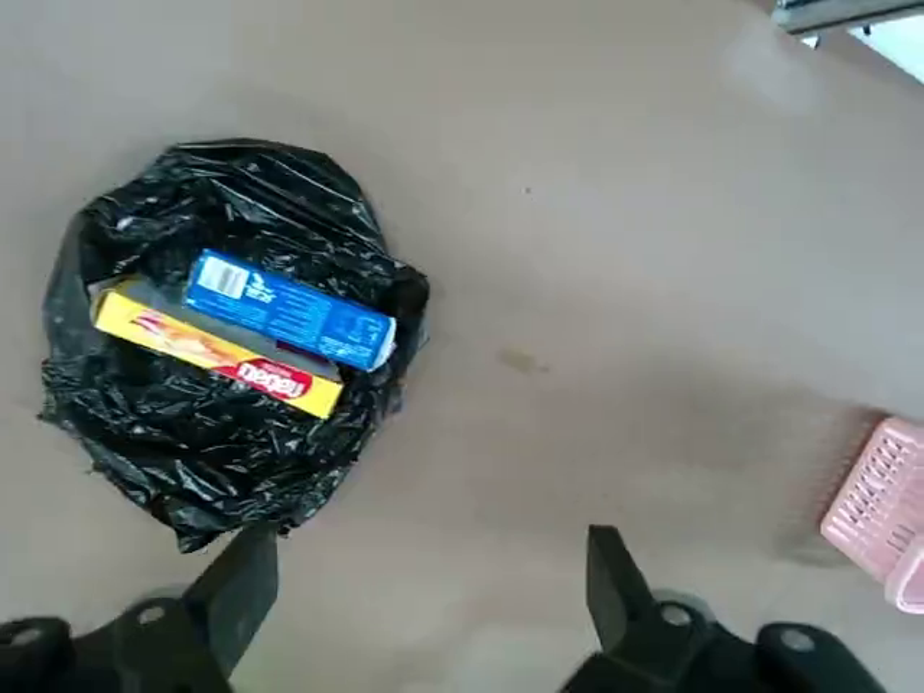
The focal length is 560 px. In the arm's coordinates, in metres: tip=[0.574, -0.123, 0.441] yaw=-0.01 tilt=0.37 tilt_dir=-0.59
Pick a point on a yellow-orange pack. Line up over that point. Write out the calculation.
Yellow-orange pack: pixel (133, 309)
Going straight down, the gripper lands at: (325, 276)
Offset right in the image ≈ -0.152 m
Offset up in the image ≈ -0.007 m
Image right, in the arm's axes = (cos(yaw), sin(yaw)) = (cos(-0.01), sin(-0.01)) = (1.000, -0.010)
Image up, in the arm's axes = (-sin(yaw), cos(yaw)) = (0.010, 1.000)
Move = offset right × image right + offset up × image up = -0.152 × (1.000, -0.010) + (-0.007) × (0.010, 1.000) = (-0.152, -0.005) m
Target = tip + move = (0.574, -0.123) + (-0.152, -0.005) = (0.422, -0.128) m
Distance to move = √((-0.152)² + (-0.005)²) = 0.152 m
Already lined up (within 0.02 m)? 0.152 ≥ 0.02, so no
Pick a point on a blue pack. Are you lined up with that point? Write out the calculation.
Blue pack: pixel (249, 296)
Going straight down, the gripper lands at: (325, 276)
Offset right in the image ≈ -0.068 m
Offset up in the image ≈ -0.009 m
Image right, in the arm's axes = (cos(yaw), sin(yaw)) = (cos(-0.01), sin(-0.01)) = (1.000, -0.010)
Image up, in the arm's axes = (-sin(yaw), cos(yaw)) = (0.010, 1.000)
Move = offset right × image right + offset up × image up = -0.068 × (1.000, -0.010) + (-0.009) × (0.010, 1.000) = (-0.068, -0.008) m
Target = tip + move = (0.574, -0.123) + (-0.068, -0.008) = (0.506, -0.131) m
Distance to move = √((-0.068)² + (-0.008)²) = 0.068 m
Lined up (within 0.02 m)? 0.068 ≥ 0.02, so no
